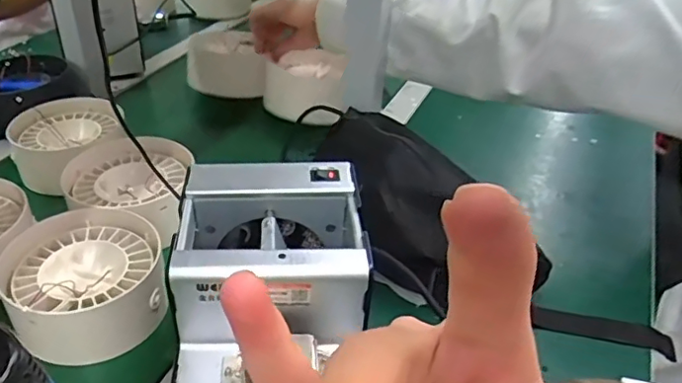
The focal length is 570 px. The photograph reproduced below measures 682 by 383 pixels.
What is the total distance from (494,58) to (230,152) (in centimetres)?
42.3

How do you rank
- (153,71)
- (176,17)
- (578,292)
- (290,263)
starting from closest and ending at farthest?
1. (290,263)
2. (578,292)
3. (153,71)
4. (176,17)

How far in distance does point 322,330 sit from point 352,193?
0.100 metres

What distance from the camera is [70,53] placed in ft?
2.677

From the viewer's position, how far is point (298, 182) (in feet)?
1.348

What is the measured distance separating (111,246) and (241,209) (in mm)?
177

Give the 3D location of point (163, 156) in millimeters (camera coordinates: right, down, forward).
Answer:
(-211, -42, 653)

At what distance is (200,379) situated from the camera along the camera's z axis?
1.129 feet

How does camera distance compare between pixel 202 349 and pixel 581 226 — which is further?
pixel 581 226

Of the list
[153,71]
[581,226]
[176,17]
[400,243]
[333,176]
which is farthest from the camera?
[176,17]

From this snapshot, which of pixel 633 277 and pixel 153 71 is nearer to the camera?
pixel 633 277

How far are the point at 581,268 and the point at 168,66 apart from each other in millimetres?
726

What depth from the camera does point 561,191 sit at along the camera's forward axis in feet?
2.353

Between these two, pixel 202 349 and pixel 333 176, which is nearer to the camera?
pixel 202 349

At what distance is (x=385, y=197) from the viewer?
1.727 feet

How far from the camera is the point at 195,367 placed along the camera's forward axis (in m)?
0.350

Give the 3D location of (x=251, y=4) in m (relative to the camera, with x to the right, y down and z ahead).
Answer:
(-0.218, -0.445, 1.358)

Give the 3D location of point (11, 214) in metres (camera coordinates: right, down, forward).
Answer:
(-0.340, 0.023, 0.543)

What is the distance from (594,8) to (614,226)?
0.252 metres

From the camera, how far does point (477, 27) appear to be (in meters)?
0.593

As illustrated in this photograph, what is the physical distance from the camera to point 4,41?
4.143 feet

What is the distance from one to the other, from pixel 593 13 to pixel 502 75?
91 mm

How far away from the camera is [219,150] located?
87.0 centimetres
